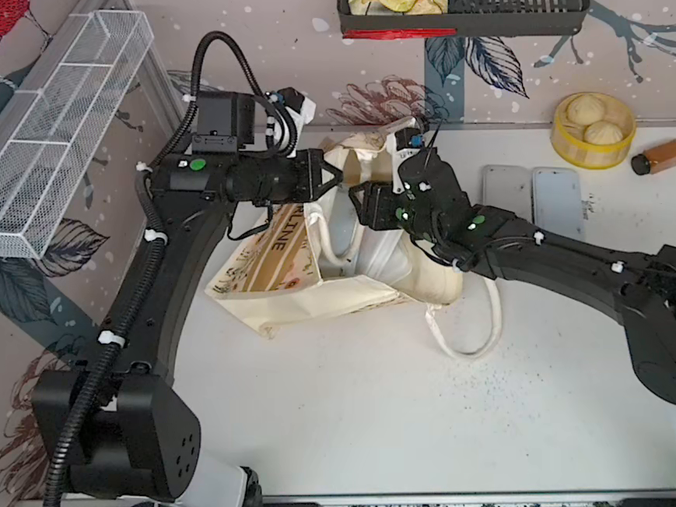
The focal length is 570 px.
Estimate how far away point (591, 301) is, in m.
0.571
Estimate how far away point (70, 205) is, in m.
0.718
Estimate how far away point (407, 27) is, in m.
0.924
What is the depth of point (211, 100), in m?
0.618
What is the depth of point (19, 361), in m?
0.807
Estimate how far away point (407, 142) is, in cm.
79.4
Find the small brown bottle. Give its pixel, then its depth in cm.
(672, 154), 114.7 cm
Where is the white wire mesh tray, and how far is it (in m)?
(15, 210), 0.708 m
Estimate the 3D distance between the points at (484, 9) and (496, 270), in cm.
59.9
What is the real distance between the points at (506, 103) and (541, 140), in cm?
11.0
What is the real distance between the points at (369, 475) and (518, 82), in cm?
79.4
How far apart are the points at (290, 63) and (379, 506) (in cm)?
80.1
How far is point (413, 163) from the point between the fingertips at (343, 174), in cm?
12.5
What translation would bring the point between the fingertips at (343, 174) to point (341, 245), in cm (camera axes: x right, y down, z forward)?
-1.4, 11.1, 8.6
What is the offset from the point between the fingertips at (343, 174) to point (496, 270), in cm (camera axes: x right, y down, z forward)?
19.8, 11.2, -13.7
